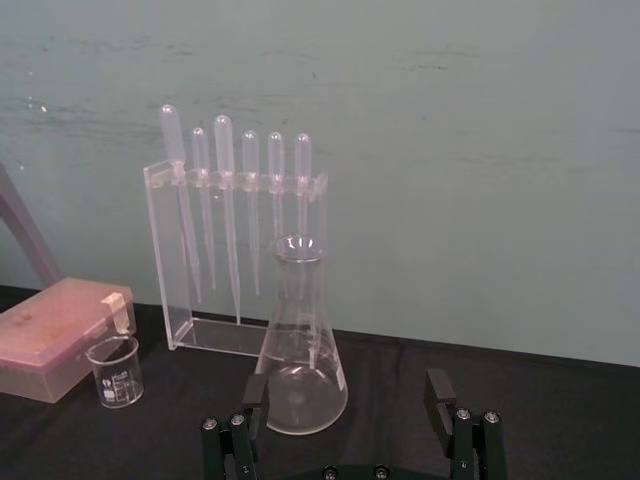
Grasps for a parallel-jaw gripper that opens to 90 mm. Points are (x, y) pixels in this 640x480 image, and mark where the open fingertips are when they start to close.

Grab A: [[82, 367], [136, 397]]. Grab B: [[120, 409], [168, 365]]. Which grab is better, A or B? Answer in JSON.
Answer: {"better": "A", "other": "slips"}

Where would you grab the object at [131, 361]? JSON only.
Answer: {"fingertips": [[80, 387], [155, 362]]}

